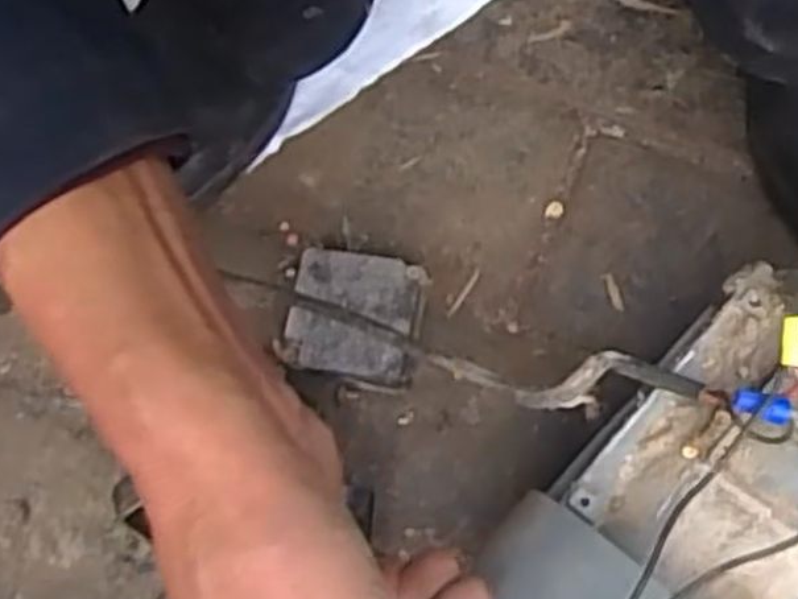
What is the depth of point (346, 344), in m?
0.494
